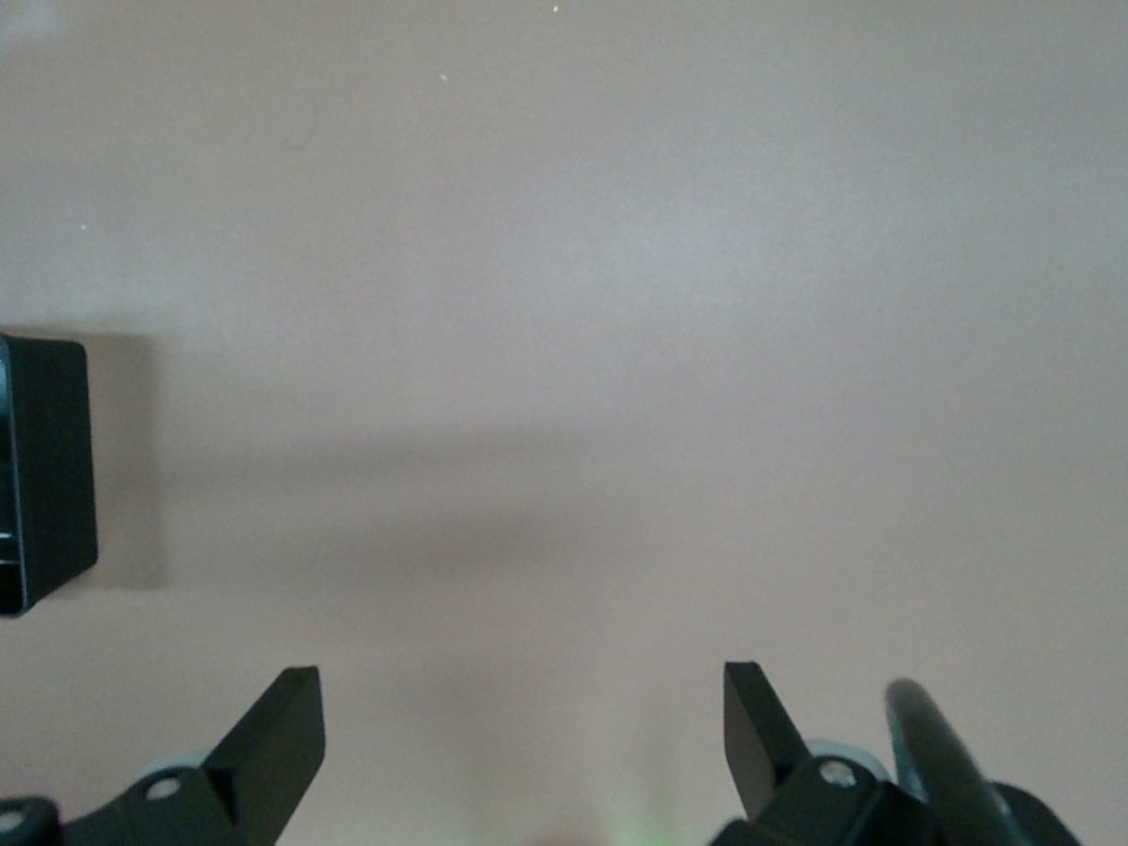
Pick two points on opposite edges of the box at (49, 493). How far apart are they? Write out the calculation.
True size ≈ 22.4 cm
Opposite edges: (49, 341), (49, 594)
Apparent size = 594 - 341 = 253 px
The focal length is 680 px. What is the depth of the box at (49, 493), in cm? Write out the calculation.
Depth = focal length · true size / apparent size = 680 · 22.4 / 253 = 60.2 cm
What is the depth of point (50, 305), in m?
0.64
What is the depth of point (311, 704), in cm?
14.4
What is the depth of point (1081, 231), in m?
0.61
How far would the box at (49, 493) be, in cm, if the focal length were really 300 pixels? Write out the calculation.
Depth = focal length · true size / apparent size = 300 · 22.4 / 253 = 26.6 cm
